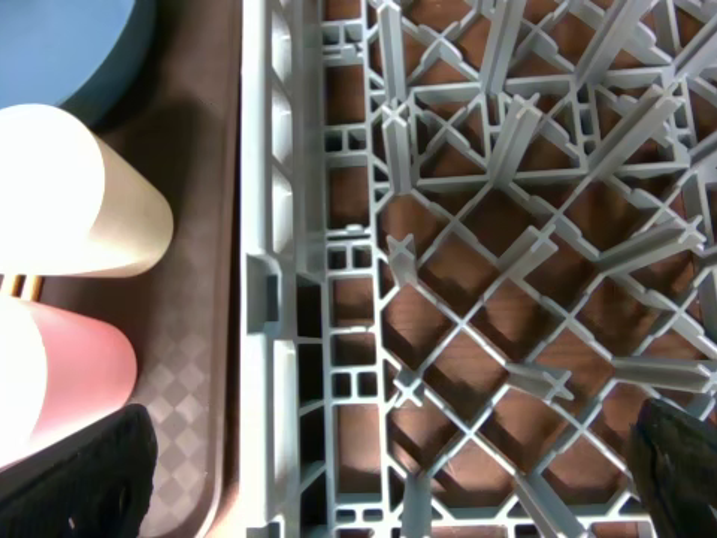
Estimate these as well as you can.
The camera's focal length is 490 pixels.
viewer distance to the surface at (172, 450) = 27.0 cm
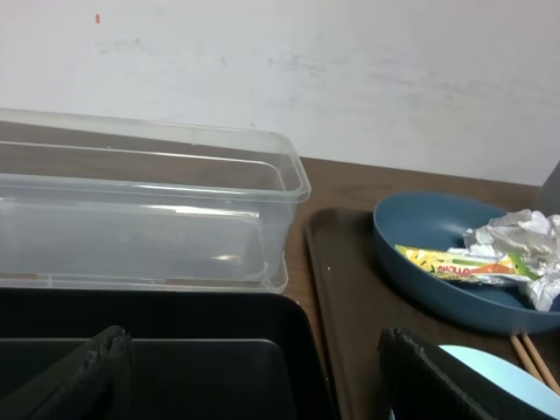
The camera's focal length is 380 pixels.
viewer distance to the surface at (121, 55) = 51.8 cm
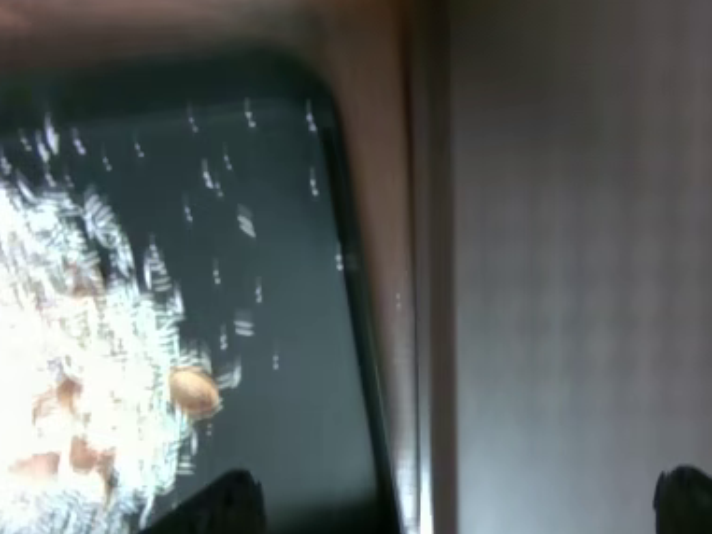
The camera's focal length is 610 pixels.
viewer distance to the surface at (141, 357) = 22.6 cm
